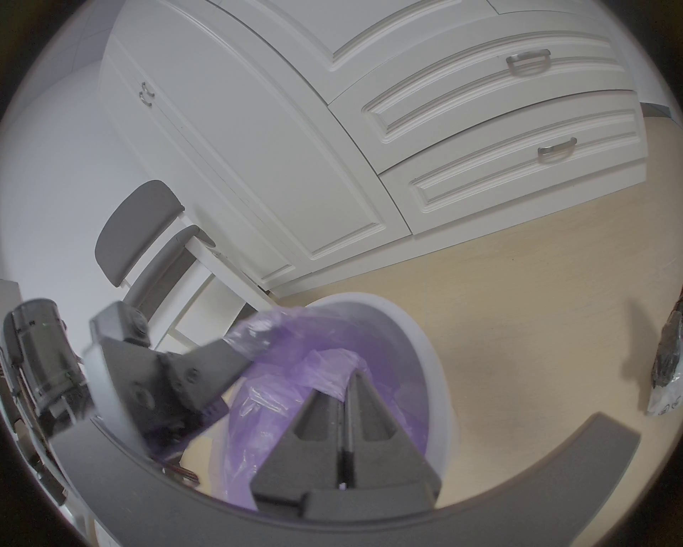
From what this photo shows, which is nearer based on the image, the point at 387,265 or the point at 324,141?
the point at 324,141

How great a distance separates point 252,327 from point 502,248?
1.638 ft

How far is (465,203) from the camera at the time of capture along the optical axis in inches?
13.88

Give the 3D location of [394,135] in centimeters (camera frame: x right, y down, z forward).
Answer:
(10.7, -27.4, 30.4)

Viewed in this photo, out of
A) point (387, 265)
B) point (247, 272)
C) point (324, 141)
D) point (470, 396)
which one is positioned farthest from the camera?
point (247, 272)

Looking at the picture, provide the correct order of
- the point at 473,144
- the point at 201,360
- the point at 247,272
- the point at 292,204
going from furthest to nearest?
the point at 247,272, the point at 292,204, the point at 473,144, the point at 201,360

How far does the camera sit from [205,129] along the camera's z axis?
36.9 cm

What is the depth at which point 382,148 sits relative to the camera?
1.084 feet

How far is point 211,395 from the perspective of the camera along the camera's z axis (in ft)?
0.21

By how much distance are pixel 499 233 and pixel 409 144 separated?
1.019ft

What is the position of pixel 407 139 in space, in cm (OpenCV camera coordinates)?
(13.1, -26.6, 30.2)

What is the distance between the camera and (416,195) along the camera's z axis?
1.264 feet

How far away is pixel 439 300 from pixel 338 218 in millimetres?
334

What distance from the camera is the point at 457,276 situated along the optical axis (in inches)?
15.15

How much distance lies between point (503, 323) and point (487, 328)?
1.15 inches

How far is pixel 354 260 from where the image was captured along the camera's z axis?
0.61 meters

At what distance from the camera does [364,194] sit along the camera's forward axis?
0.42 meters

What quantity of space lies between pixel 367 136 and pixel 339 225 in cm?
24.7

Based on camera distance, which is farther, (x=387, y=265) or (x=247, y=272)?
(x=247, y=272)

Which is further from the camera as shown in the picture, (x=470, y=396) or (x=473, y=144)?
(x=473, y=144)

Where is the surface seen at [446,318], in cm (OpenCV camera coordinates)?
(21.4, 8.8, 33.7)

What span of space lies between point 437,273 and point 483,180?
244 millimetres

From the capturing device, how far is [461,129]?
25.1 cm
